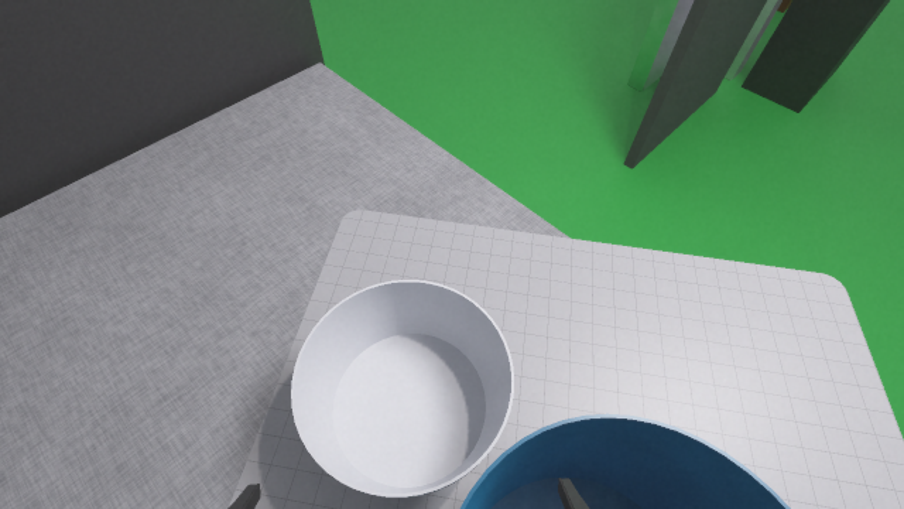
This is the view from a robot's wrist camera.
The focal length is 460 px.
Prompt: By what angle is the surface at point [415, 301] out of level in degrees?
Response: 80

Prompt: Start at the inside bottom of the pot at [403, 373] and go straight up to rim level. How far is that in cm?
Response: 5.2

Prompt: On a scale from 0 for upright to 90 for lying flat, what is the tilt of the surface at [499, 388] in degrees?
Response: 11

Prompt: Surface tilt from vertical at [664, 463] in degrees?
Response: 4

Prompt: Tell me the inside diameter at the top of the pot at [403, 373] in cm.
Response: 11.7

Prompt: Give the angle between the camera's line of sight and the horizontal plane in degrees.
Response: 55

